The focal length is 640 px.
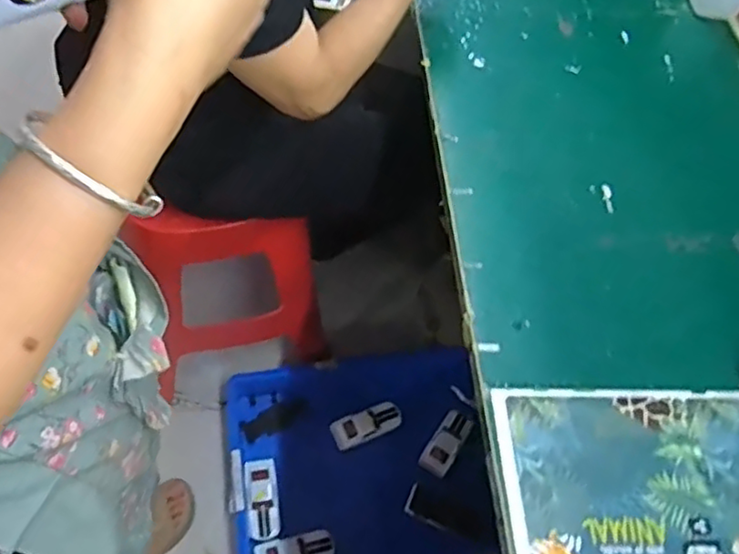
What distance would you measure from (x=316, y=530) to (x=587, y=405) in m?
0.732

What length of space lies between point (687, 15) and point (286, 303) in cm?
71.0

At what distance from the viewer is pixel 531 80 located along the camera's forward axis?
2.387ft

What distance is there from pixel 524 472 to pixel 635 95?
46.6cm

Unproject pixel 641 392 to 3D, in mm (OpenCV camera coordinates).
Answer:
(218, 92, 536)

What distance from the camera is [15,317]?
8.42 inches

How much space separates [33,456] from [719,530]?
0.468 metres

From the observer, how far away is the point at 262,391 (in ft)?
4.143

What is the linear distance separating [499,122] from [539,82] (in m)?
0.086

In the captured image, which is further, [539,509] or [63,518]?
[539,509]

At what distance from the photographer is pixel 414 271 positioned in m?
1.472

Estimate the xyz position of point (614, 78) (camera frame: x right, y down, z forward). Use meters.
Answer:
(0.281, -0.229, 0.746)

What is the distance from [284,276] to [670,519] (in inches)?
26.44

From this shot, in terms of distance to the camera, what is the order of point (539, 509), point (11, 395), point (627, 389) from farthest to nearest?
1. point (627, 389)
2. point (539, 509)
3. point (11, 395)

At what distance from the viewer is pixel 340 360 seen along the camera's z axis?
4.199 ft

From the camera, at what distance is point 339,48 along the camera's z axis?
25.62 inches

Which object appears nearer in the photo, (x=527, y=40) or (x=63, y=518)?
(x=63, y=518)

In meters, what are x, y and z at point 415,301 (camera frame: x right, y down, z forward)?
(0.099, 0.051, 1.407)

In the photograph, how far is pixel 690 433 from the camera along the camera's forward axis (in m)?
0.521

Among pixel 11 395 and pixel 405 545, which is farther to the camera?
pixel 405 545

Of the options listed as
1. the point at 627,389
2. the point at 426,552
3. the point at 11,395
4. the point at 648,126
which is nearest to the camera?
the point at 11,395

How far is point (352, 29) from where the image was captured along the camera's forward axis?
656mm

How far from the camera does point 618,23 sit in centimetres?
80.2
